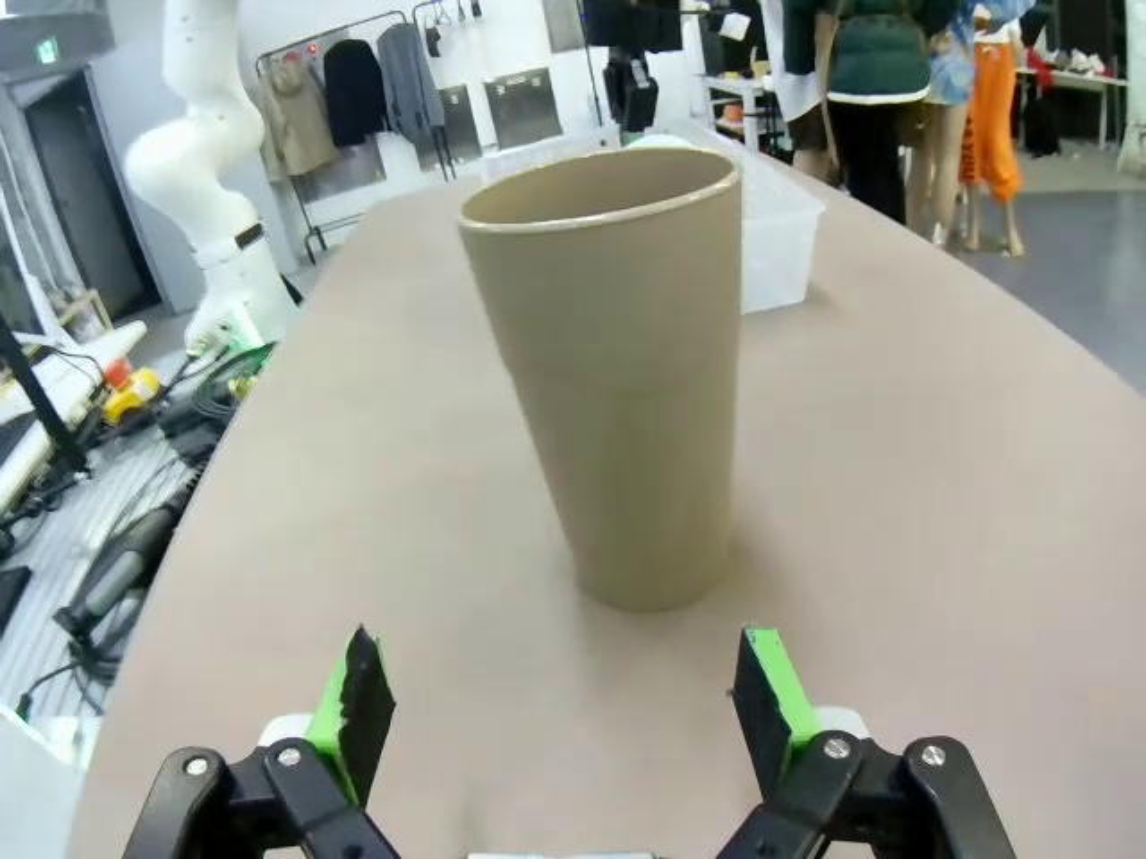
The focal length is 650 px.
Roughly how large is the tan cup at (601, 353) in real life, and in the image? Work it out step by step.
Actual size ~ 17.1 cm
Endpoints: (599, 153), (604, 603)
Apparent size = sqrt((604 - 599)**2 + (603 - 153)**2) = 450 px
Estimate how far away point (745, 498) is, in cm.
29.3
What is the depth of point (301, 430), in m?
0.419
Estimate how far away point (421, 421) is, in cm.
39.9
